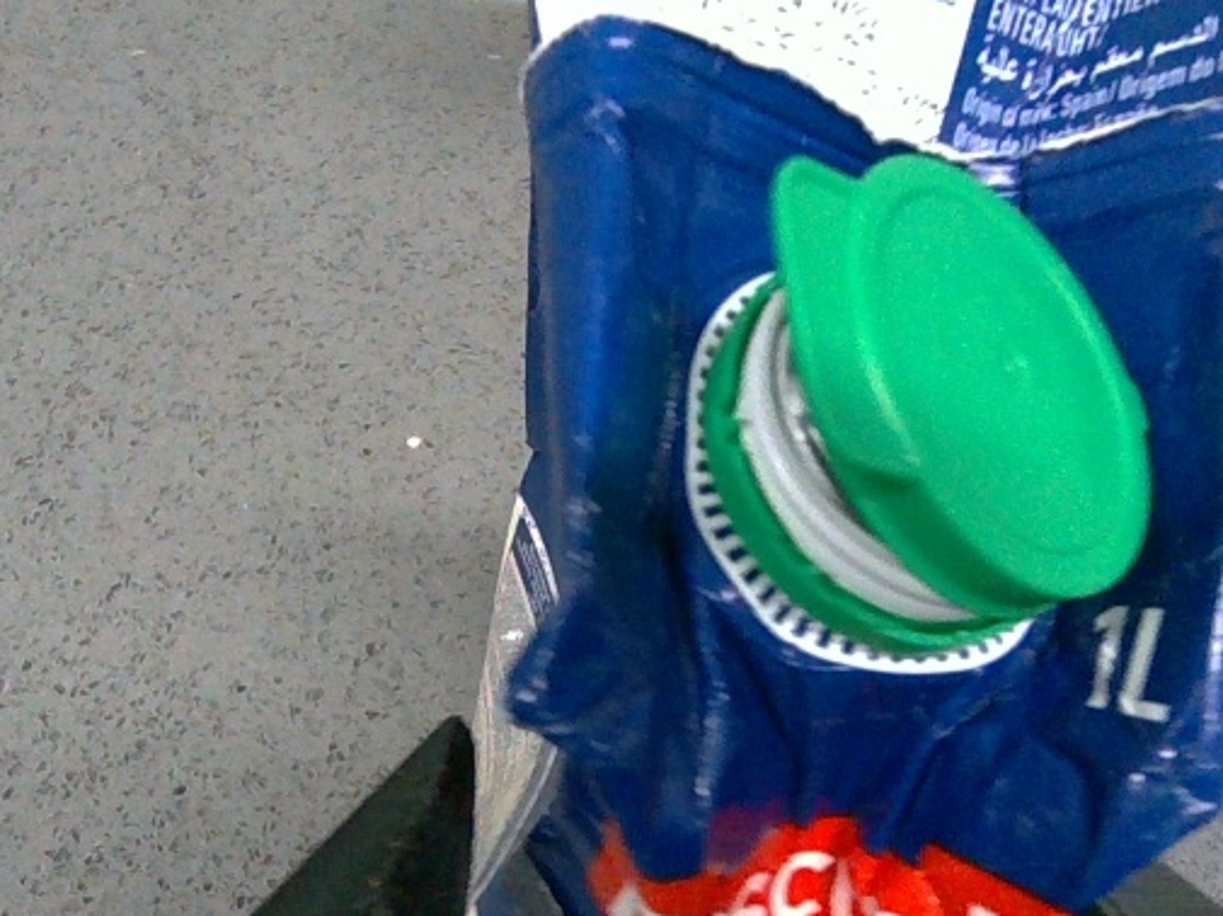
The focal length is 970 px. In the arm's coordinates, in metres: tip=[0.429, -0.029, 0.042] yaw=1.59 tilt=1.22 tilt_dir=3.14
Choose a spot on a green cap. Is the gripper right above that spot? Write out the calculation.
Green cap: pixel (955, 405)
Where the gripper would land: (696, 783)
Offset right in the picture ≈ 0.007 m
Offset up in the picture ≈ -0.002 m
Picture right, in the arm's axes = (cos(yaw), sin(yaw)) = (cos(1.59), sin(1.59)) = (-0.019, 1.000)
Picture up, in the arm's axes = (-sin(yaw), cos(yaw)) = (-1.000, -0.019)
Move = offset right * picture right + offset up * picture up = 0.007 * (-0.019, 1.000) + (-0.002) * (-1.000, -0.019) = (0.002, 0.007) m
Goal = tip + move = (0.429, -0.029) + (0.002, 0.007) = (0.431, -0.022) m
Length of the move = sqrt(0.002^2 + 0.007^2) = 0.007 m
Lined up (within 0.02 m)? 0.007 < 0.02, so yes
